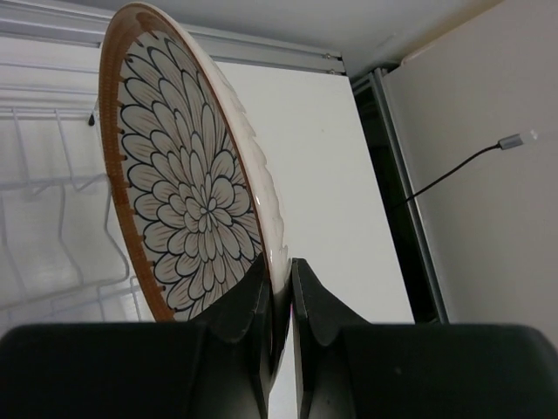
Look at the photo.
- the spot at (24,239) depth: 0.288 m
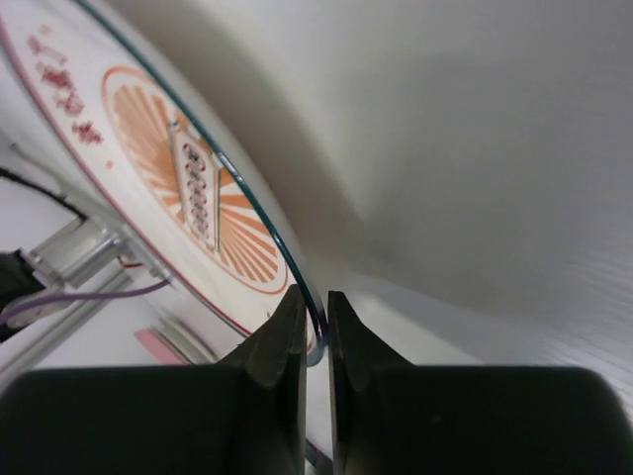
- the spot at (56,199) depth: 0.500 m
